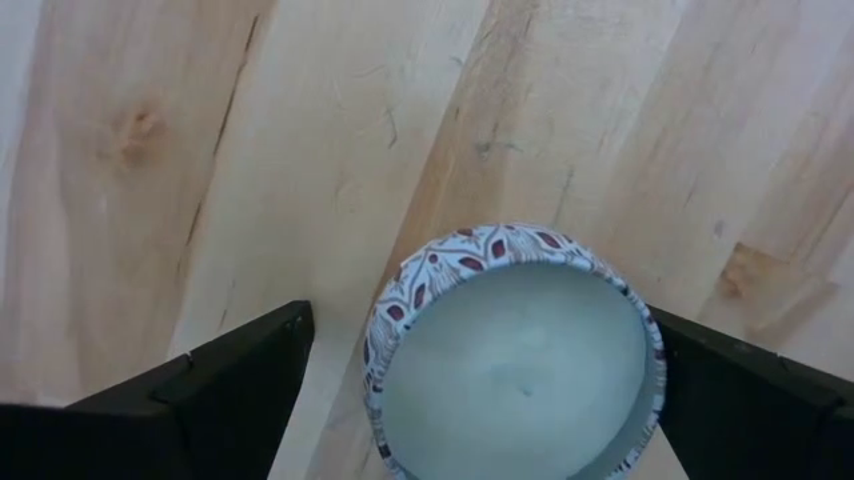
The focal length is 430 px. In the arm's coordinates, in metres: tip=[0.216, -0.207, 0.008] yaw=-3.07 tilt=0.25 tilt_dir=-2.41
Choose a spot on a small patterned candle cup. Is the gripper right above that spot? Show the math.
Small patterned candle cup: pixel (514, 348)
Going straight down, the gripper lands at: (470, 319)
Offset right in the image ≈ 0.003 m
Offset up in the image ≈ 0.001 m
Image right, in the arm's axes = (cos(yaw), sin(yaw)) = (cos(-3.07), sin(-3.07)) = (-0.997, -0.072)
Image up, in the arm's axes = (-sin(yaw), cos(yaw)) = (0.072, -0.997)
Move = offset right × image right + offset up × image up = 0.003 × (-0.997, -0.072) + 0.001 × (0.072, -0.997) = (-0.003, -0.001) m
Target = tip + move = (0.216, -0.207) + (-0.003, -0.001) = (0.213, -0.208) m
Length of the move = √((-0.003)² + (-0.001)²) = 0.003 m
Lined up (within 0.02 m)? 0.003 < 0.02, so yes
